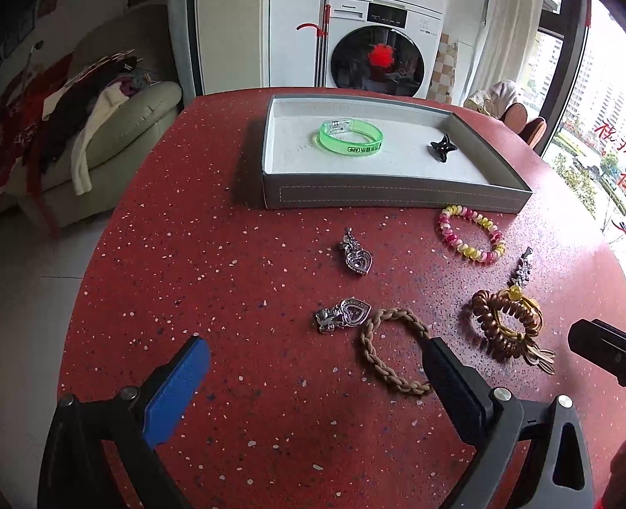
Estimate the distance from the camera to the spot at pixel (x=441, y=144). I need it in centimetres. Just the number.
27
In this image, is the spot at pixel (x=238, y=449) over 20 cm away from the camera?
no
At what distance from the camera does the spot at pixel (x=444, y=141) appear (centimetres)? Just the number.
27
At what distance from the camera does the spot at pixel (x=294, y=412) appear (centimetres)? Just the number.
12
